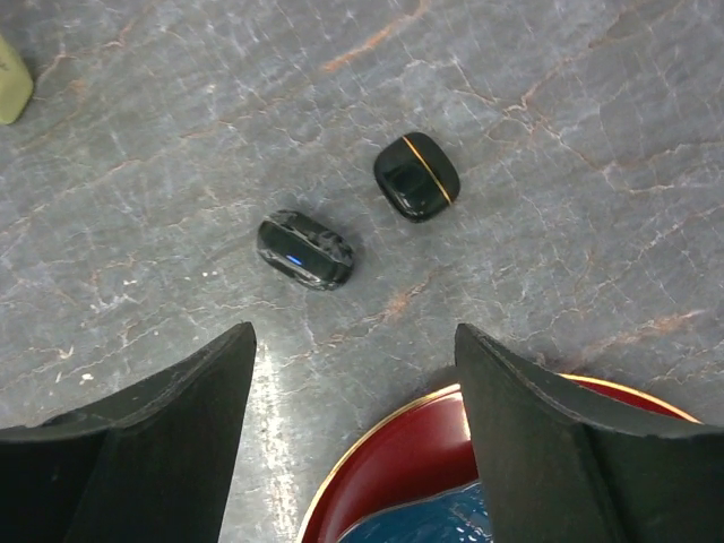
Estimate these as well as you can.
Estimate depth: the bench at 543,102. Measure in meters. Approximately 0.282m.
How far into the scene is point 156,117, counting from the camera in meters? Approximately 0.316m.
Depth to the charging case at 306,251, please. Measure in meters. Approximately 0.274m.
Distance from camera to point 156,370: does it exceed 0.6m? No.
